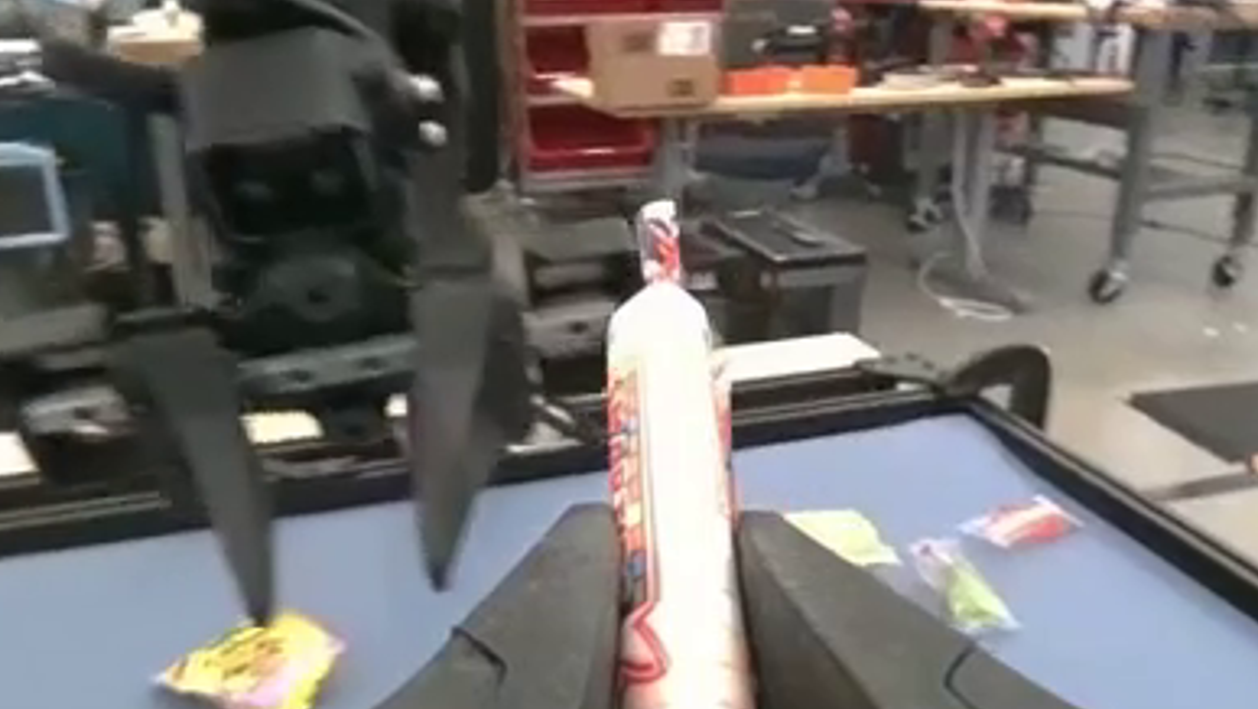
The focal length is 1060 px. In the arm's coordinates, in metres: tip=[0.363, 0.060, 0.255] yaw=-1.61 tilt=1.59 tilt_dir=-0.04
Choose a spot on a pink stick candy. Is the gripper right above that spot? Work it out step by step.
Pink stick candy: pixel (658, 551)
Going straight down, the gripper lands at: (685, 539)
Error right in the picture ~ -0.004 m
Error up in the picture ~ -0.010 m
Picture right, in the arm's axes = (cos(yaw), sin(yaw)) = (cos(-1.61), sin(-1.61)) = (-0.039, -0.999)
Picture up, in the arm's axes = (-sin(yaw), cos(yaw)) = (0.999, -0.039)
Move = error right * picture right + error up * picture up = -0.004 * (-0.039, -0.999) + (-0.010) * (0.999, -0.039) = (-0.010, 0.004) m
Goal = tip + move = (0.363, 0.060) + (-0.010, 0.004) = (0.353, 0.064) m
Length of the move = sqrt((-0.010)**2 + 0.004**2) = 0.011 m
Lined up (within 0.02 m)? 0.011 < 0.02, so yes
